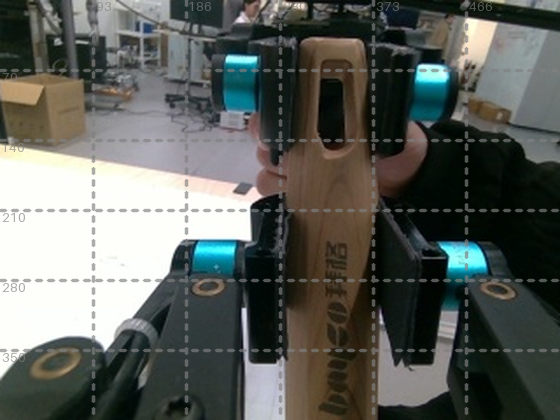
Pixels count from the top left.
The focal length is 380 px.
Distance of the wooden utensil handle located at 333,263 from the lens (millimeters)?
The range from the camera to the wooden utensil handle located at 333,263 is 82 mm.
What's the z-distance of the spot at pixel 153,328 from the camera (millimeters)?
The distance from the camera to the spot at pixel 153,328 is 68 mm.
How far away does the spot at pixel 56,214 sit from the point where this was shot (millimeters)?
In camera coordinates, the spot at pixel 56,214 has a depth of 448 mm.
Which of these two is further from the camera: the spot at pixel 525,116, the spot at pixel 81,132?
Between the spot at pixel 525,116 and the spot at pixel 81,132, the greater distance from the camera belongs to the spot at pixel 525,116.
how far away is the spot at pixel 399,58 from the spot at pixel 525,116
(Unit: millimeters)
The 3D distance between the spot at pixel 525,116 and the spot at pixel 399,58 comes to 4892 mm.
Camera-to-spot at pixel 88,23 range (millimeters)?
The depth of the spot at pixel 88,23 is 3604 mm.
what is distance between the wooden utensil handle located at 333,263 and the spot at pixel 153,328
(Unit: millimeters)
From the wooden utensil handle located at 333,263 to the spot at pixel 153,328 it is 38 mm.
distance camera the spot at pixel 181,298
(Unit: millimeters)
The estimated depth of the spot at pixel 181,298 from the camera is 67 mm.
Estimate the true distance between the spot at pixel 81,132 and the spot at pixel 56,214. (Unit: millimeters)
The distance from the spot at pixel 81,132 to the spot at pixel 56,214 is 2605 mm.
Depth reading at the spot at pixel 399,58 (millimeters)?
The camera depth at the spot at pixel 399,58 is 89 mm.
